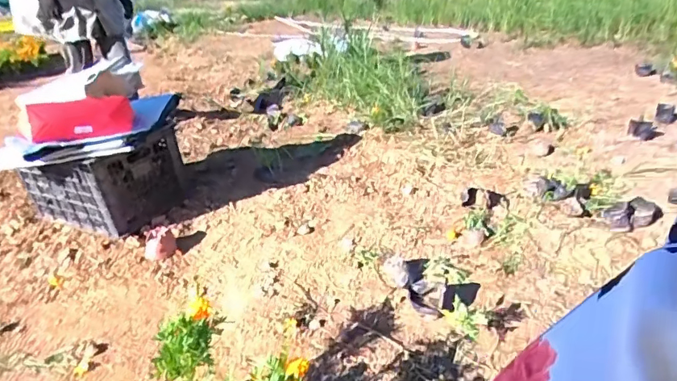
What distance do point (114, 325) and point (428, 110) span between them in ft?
4.924

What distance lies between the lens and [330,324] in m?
1.012

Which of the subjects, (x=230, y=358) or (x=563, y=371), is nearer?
(x=563, y=371)

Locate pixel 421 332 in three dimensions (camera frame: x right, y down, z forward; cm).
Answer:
(17.9, 30.4, 96.1)

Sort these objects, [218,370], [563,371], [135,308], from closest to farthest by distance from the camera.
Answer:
[563,371], [218,370], [135,308]

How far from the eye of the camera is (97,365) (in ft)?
3.158

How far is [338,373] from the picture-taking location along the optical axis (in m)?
0.900

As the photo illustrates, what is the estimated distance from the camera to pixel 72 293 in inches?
47.16

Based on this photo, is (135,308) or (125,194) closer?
(135,308)

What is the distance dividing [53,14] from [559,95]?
2.321 m

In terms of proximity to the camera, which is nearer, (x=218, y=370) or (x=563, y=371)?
(x=563, y=371)

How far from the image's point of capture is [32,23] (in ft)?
6.604

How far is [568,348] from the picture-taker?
0.487 feet

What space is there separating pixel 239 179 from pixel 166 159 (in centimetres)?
29.7

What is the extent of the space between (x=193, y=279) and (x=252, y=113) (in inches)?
64.82

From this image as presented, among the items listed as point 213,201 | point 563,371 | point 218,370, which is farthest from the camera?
point 213,201

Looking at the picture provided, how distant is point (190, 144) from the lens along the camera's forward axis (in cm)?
211.6

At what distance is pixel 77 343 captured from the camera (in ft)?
3.391

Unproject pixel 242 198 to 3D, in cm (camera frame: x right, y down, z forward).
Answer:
(-33.1, 2.9, 155.0)

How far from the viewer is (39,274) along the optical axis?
1278 mm

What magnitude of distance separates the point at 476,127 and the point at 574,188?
0.617m

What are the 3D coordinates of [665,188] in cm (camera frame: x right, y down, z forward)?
(93.8, -0.6, 128.4)

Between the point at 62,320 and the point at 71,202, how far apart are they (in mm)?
396
